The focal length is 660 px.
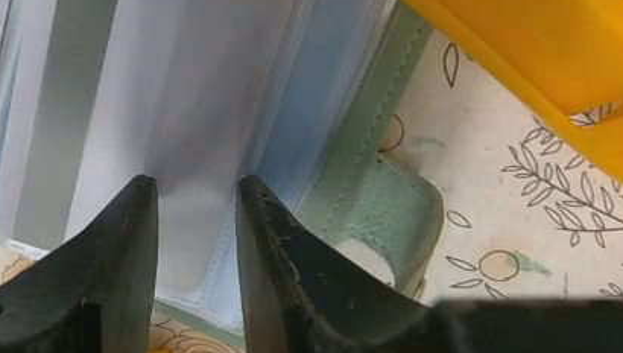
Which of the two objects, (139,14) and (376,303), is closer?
(376,303)

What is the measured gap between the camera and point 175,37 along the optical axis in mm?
141

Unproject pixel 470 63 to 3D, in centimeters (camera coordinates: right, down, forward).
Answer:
(3.3, -2.4, 14.6)

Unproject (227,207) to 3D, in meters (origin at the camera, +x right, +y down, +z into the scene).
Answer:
(-0.021, 0.007, 0.157)

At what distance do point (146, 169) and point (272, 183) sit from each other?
0.030m

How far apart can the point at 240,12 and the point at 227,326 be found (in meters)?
0.081

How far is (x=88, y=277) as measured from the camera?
0.086 m

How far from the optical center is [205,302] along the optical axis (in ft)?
0.551

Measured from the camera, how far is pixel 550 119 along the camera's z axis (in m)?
0.115

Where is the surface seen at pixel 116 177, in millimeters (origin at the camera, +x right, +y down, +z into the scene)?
(-47, 0, 154)

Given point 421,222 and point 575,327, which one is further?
point 421,222

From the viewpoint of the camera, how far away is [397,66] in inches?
5.68

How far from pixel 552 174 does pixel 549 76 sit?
48 millimetres

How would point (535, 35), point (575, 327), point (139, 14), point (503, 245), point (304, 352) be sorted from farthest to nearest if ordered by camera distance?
point (503, 245) → point (139, 14) → point (535, 35) → point (304, 352) → point (575, 327)

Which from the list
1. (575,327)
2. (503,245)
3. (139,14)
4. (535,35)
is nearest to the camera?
(575,327)

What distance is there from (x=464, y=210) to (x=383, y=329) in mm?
91

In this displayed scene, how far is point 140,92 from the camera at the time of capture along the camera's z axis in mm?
146

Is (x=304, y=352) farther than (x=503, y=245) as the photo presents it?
No

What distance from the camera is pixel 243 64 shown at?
0.143 m

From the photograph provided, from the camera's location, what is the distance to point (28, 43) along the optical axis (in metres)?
0.142

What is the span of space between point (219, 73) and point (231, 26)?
0.43 inches

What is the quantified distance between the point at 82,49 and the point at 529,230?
10.9 cm

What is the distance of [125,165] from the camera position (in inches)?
6.00
